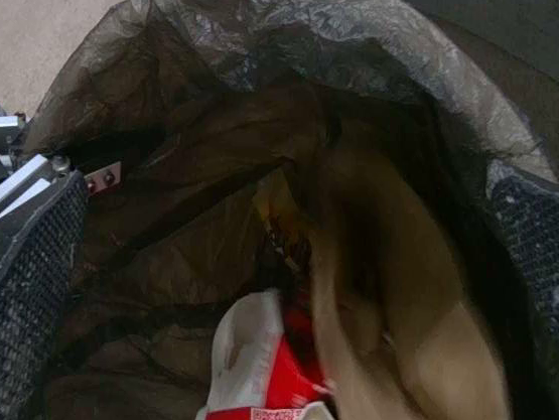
Point (462,20) lies at roughly 0.656 m from the camera.
The range from the camera to point (457,9) is 0.651 m.
Point (536,36) is at a depth of 0.583 m.
Point (115,74) sits 0.204 m from the camera.
The actual distance between point (115,74) and point (536,36) is close to 0.543 m.
